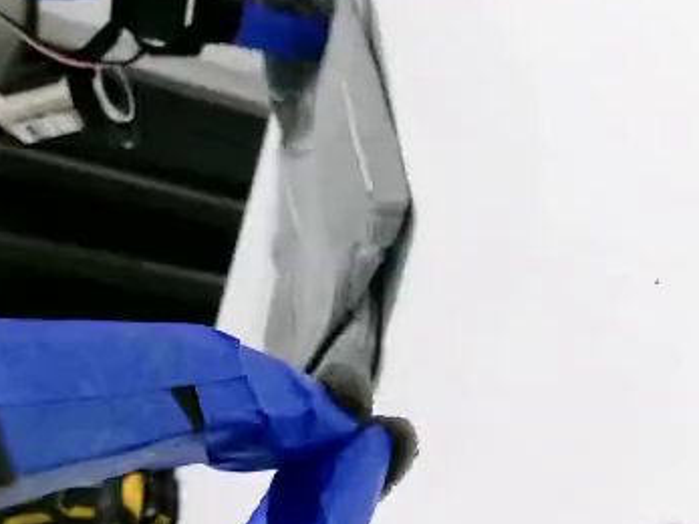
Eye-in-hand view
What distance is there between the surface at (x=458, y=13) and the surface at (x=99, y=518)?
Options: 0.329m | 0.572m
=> 0.572m
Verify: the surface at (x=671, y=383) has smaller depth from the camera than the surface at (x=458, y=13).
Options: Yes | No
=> Yes
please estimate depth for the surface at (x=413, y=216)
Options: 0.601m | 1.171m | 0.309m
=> 0.309m
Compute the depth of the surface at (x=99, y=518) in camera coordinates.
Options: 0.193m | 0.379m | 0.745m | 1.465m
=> 0.745m
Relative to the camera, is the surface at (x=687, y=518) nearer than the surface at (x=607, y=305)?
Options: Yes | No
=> Yes
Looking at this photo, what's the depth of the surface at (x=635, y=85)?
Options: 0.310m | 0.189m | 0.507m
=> 0.189m
